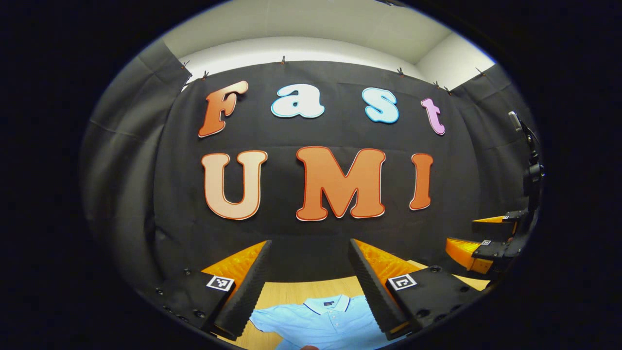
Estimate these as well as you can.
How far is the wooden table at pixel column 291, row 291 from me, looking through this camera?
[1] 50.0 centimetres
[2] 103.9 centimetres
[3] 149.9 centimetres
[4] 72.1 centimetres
1

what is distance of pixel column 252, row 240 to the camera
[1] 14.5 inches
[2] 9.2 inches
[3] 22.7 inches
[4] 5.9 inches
3

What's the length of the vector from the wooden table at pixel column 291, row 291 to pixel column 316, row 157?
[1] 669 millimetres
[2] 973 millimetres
1

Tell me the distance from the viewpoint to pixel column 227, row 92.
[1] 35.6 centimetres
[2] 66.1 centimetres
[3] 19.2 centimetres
2

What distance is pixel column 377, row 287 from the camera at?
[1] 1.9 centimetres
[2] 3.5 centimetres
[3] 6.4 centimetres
3

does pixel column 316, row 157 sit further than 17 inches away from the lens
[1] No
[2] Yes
2

